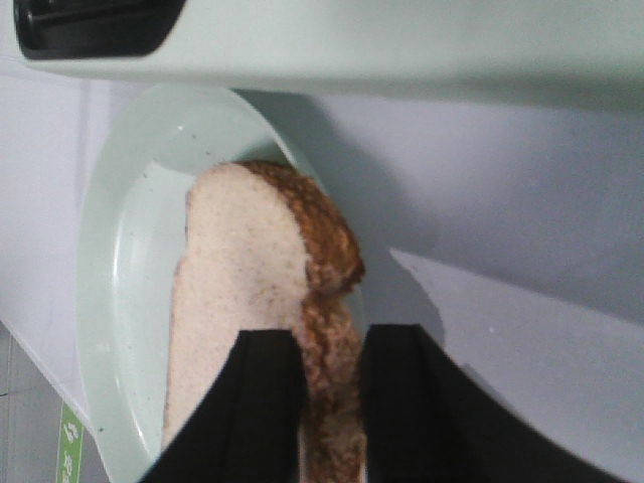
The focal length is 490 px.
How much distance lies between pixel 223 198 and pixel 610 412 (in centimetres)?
11.0

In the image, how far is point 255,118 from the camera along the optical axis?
15.4 centimetres

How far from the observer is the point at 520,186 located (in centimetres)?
11.8

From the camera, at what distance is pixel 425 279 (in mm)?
134

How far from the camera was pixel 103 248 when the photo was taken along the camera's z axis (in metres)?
0.249

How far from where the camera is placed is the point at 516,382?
4.70 inches

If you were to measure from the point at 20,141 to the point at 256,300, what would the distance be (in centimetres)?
33.1

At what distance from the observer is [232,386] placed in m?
0.096

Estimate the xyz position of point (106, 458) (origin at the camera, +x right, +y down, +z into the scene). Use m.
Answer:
(-0.100, 0.107, 0.235)

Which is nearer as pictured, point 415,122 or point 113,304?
point 415,122

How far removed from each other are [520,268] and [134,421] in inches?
8.02

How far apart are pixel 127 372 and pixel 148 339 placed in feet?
0.090

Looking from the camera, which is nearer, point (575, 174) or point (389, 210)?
point (575, 174)

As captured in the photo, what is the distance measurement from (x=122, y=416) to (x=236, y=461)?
0.639 feet

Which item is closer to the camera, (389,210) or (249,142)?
(389,210)

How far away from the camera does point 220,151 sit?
0.188m

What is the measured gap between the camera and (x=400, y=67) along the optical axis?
0.073m

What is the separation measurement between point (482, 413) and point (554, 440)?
44 millimetres

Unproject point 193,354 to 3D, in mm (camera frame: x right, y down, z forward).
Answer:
(-42, 42, 168)

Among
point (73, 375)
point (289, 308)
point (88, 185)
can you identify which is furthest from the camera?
point (73, 375)

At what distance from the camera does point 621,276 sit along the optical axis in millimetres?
104

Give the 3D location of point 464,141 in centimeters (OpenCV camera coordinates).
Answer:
(3.7, -2.3, 12.7)

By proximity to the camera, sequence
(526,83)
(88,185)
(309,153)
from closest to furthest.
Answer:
(526,83), (309,153), (88,185)
